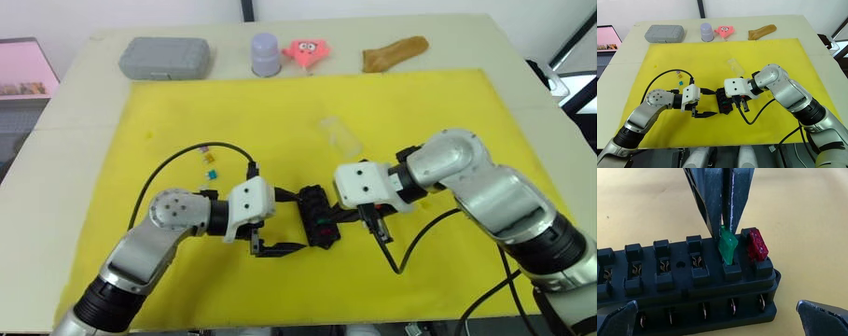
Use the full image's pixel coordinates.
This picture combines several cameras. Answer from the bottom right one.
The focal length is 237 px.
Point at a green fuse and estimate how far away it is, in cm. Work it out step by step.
Location: (726, 245)
Opposite edges: (725, 263), (729, 230)
Size in pixels = sqrt((729 - 725)**2 + (263 - 230)**2) = 33 px
Real size ~ 1.6 cm
Depth = focal length * real size / size in pixels = 237 * 1.6 / 33 = 11.5 cm
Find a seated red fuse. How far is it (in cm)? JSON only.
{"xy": [755, 244], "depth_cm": 11.3}
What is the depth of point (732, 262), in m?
0.113
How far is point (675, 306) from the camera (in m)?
0.114
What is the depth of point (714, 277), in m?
0.112
